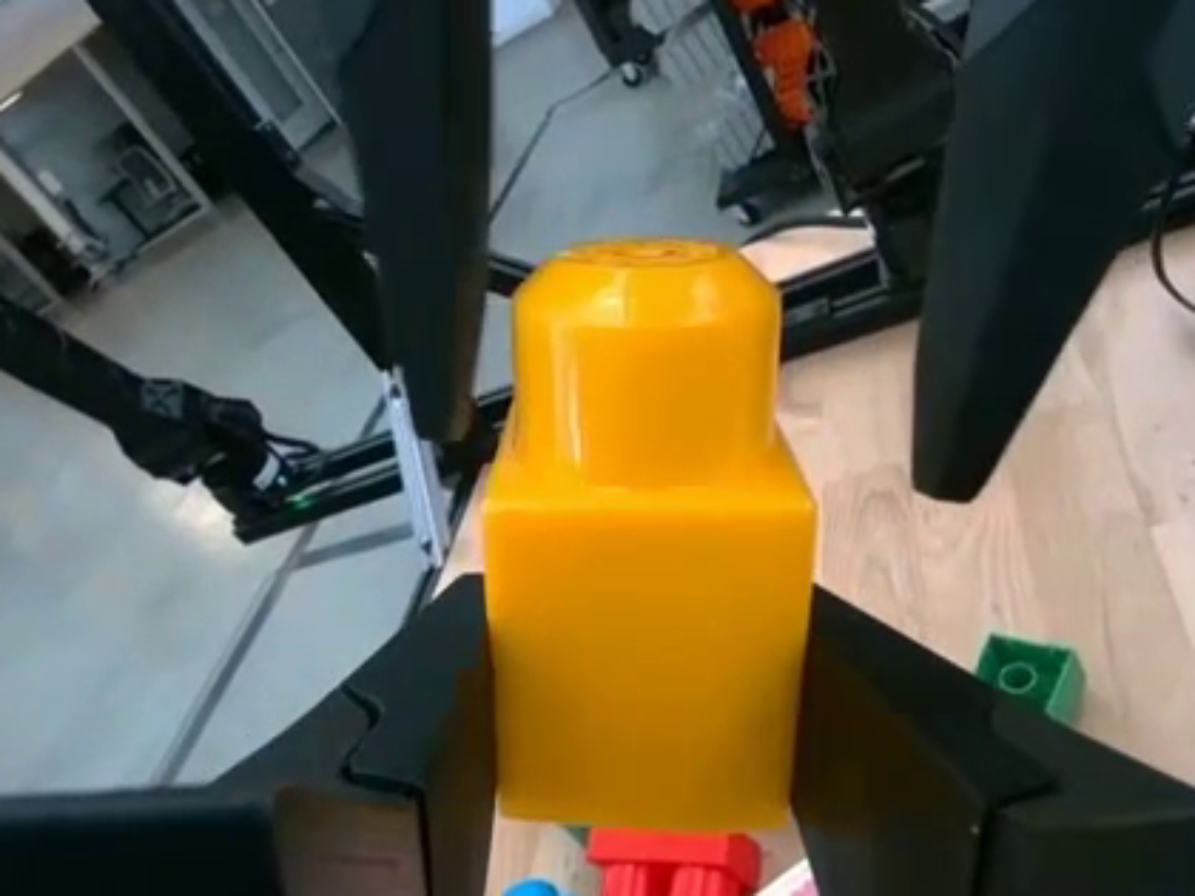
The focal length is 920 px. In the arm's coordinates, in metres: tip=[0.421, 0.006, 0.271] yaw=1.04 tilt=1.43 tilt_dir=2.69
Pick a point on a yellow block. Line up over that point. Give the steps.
Yellow block: pixel (650, 521)
Spot straight below the gripper: (639, 614)
Gap right in the picture ~ 0.010 m
Gap up in the picture ~ -0.015 m, ignoring height (the point only appears above the landing spot because of the viewpoint)
Picture right, in the arm's axes = (cos(yaw), sin(yaw)) = (cos(1.04), sin(1.04)) = (0.506, 0.862)
Picture up, in the arm's axes = (-sin(yaw), cos(yaw)) = (-0.862, 0.506)
Move = gap right * picture right + gap up * picture up = 0.010 * (0.506, 0.862) + (-0.015) * (-0.862, 0.506) = (0.018, 0.001) m
Goal = tip + move = (0.421, 0.006) + (0.018, 0.001) = (0.439, 0.007) m
Distance to move = sqrt(0.018**2 + 0.001**2) = 0.018 m
Lined up before the move (within 0.02 m)? 0.018 < 0.02, so yes
